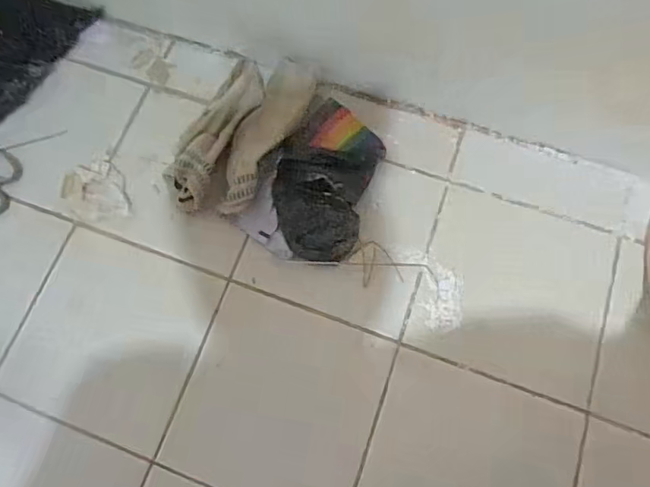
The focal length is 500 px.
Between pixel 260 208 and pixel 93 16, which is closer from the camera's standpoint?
pixel 260 208

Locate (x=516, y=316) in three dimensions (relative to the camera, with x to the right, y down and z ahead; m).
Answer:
(0.212, 0.081, 0.567)

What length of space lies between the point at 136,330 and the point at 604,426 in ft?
1.65

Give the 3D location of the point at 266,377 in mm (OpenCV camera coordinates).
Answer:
(-66, 148, 554)

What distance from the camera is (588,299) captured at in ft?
1.87

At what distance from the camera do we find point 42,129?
23.73 inches

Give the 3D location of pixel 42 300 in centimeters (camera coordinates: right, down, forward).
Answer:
(-31.6, 6.3, 54.4)

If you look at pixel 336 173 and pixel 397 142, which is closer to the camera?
pixel 336 173

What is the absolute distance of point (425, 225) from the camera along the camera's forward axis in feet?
1.89

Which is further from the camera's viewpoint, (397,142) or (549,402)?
(397,142)

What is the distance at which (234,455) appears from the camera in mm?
534

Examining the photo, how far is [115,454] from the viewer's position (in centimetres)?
50.8

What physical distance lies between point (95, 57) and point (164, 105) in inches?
4.48

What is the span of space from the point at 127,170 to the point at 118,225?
73 mm

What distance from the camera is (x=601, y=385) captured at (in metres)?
0.54

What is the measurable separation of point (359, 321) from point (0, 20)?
578 mm

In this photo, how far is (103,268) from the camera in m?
0.56

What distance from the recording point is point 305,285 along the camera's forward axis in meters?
0.57

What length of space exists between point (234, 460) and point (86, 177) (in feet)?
1.19

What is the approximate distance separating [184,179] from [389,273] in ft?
0.84

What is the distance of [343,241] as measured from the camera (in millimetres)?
565
